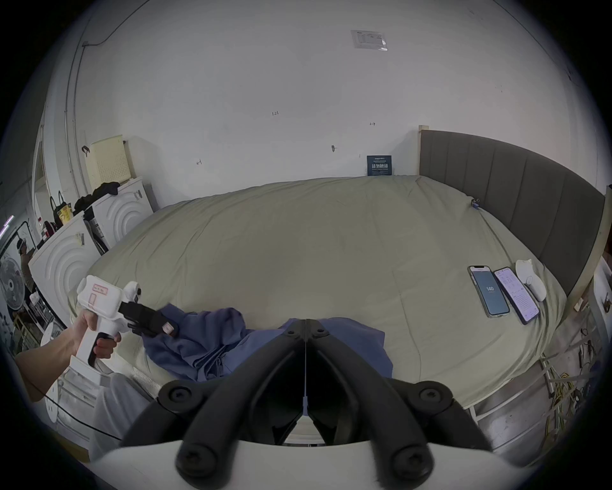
- In terms of distance to the camera, which is greater: the spot at pixel 406,280 or the spot at pixel 367,161? Use a full sentence.
- As for the spot at pixel 406,280 and the spot at pixel 367,161, the farther away is the spot at pixel 367,161.
- depth from camera for the spot at pixel 371,317
(Unit: metres) Use a full sentence.
- The spot at pixel 371,317 appears at a camera distance of 0.285m.
- How far away from the viewer does the spot at pixel 377,292 sit? (Unit: metres) Use a full sentence.
- In camera coordinates, the spot at pixel 377,292 has a depth of 0.327m.
- closer one? the spot at pixel 434,166 / the spot at pixel 457,288
Use a full sentence.
- Between the spot at pixel 434,166 and the spot at pixel 457,288, the one closer to the camera is the spot at pixel 457,288.
- Quick one: depth of the spot at pixel 396,275? (Unit: metres) Use a full sentence.
- The range from the camera to the spot at pixel 396,275 is 0.351m.
- I need the actual distance from the spot at pixel 457,288 to the spot at pixel 396,275, not the on-screen one. (Unit: metres) Use a full sentence.
- The estimated distance from the spot at pixel 396,275 to the spot at pixel 457,288 is 0.144m.
